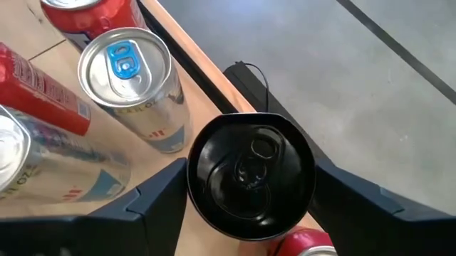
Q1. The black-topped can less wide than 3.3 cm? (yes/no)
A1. No.

